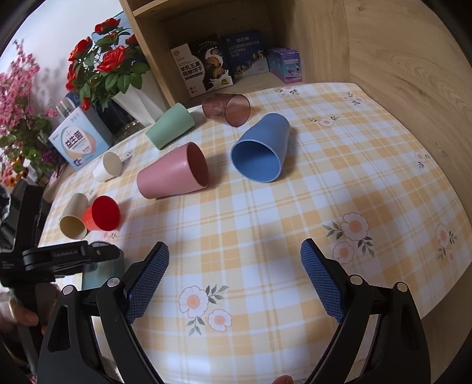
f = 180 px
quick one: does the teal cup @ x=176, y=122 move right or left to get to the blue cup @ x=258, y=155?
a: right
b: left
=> a
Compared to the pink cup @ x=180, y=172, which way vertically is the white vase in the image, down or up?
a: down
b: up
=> b
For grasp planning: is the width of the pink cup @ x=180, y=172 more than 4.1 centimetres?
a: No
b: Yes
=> b
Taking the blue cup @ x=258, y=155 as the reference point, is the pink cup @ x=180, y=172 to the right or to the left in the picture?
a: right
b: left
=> b
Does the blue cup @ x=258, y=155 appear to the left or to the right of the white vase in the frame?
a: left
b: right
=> b
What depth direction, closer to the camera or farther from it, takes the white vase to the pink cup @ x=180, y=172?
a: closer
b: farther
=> a
